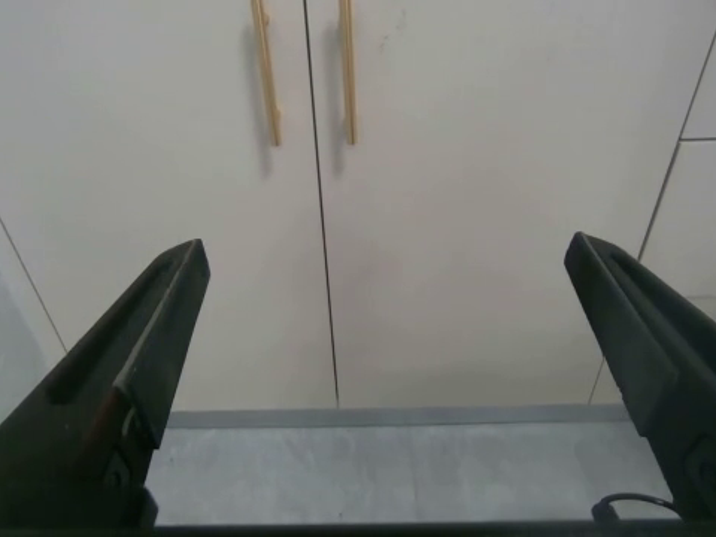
Q: Please report the distance between the lens and the surface at <133, 181>.
A. 0.561 m
B. 0.260 m
C. 0.120 m
A: A
Q: Please report the distance between the lens and the surface at <91, 302>.
A. 0.657 m
B. 1.394 m
C. 2.958 m
D. 6.274 m
A: A
Q: Please report the distance between the lens and the surface at <364, 163>.
A. 1.414 m
B. 0.884 m
C. 0.553 m
D. 2.261 m
A: C
Q: Please report the distance between the lens and the surface at <41, 117>.
A. 0.518 m
B. 0.902 m
C. 0.298 m
A: A
Q: Please report the distance between the lens and the surface at <586, 491>.
A. 0.753 m
B. 0.343 m
A: A
Q: Please report the distance between the lens and the surface at <194, 373>.
A. 0.738 m
B. 1.396 m
A: A
Q: what is distance of the surface at <285, 36> to the camera
A. 0.290 m
B. 0.788 m
C. 0.478 m
D. 1.300 m
A: C
